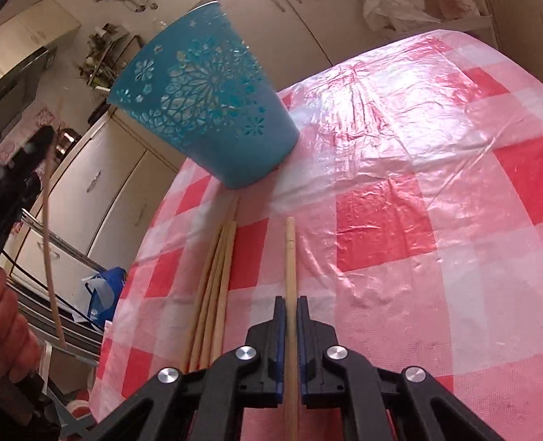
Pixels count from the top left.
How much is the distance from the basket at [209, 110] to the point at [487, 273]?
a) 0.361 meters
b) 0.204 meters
b) 0.204 meters
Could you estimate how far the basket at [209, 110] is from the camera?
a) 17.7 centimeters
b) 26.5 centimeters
a) 17.7 centimeters
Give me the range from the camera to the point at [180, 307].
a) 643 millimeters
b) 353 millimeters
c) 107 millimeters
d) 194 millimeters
d) 194 millimeters
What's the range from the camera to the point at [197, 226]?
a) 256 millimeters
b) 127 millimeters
a) 256 millimeters
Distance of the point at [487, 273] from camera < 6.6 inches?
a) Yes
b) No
a) Yes
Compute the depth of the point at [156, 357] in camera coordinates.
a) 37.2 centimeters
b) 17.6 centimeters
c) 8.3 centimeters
b) 17.6 centimeters
